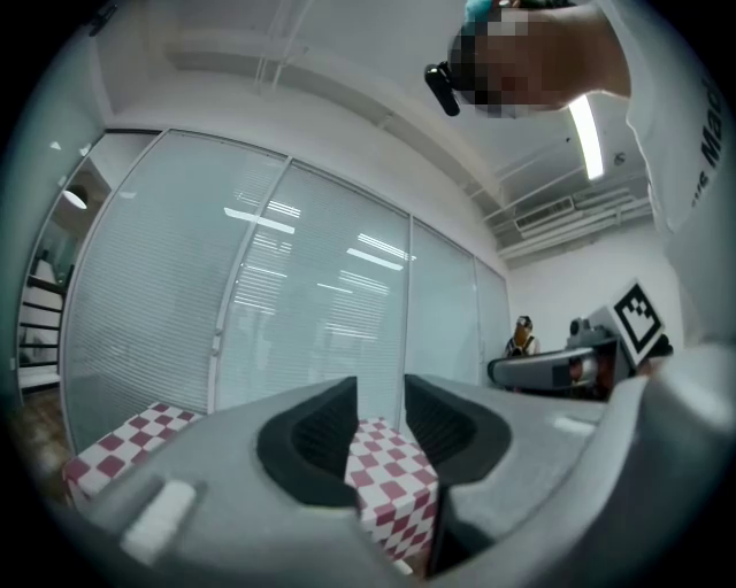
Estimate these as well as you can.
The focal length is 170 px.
What's the depth to the spot at pixel [419, 218]?
1.76 meters
Does the gap between the lens and the spot at pixel [413, 371] exceed 3 meters?
nope
Report the depth value at the spot at pixel [519, 291].
2.77 meters
distance from camera to the spot at pixel [271, 190]?
1.04 meters
